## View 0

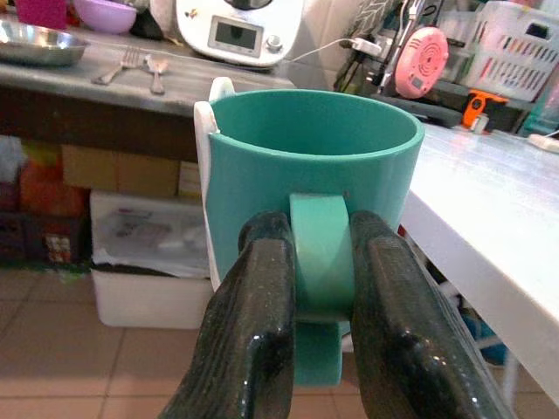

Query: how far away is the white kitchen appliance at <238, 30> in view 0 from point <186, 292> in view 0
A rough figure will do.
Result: My estimate is 26 inches.
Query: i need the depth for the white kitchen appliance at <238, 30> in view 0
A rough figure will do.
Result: Roughly 32 inches from the viewpoint.
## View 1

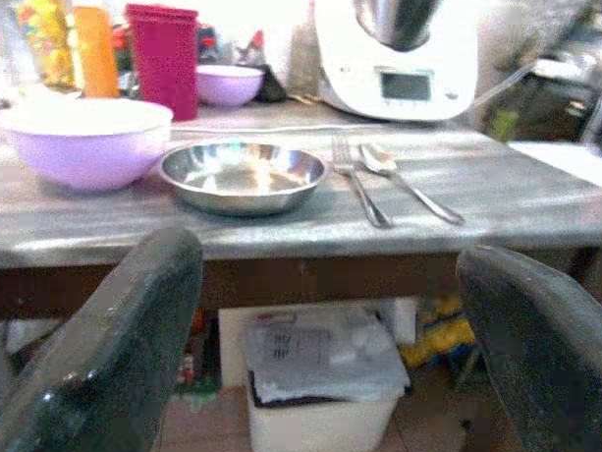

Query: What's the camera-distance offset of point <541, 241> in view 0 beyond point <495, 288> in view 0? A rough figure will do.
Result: About 2 inches further away.
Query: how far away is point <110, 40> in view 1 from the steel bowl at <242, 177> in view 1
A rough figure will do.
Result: That's roughly 15 inches.
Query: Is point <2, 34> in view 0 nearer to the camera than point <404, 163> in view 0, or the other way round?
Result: Point <404, 163> in view 0.
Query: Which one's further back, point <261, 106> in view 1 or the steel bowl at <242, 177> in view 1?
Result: Probably point <261, 106> in view 1.
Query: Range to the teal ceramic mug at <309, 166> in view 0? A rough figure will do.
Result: Roughly 4 inches from the viewpoint.
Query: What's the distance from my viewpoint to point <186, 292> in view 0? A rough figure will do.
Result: The camera is 36 inches from point <186, 292> in view 0.
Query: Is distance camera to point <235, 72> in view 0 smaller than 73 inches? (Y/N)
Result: Y
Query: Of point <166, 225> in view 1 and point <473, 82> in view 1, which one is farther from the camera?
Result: Point <473, 82> in view 1 lies farther out.
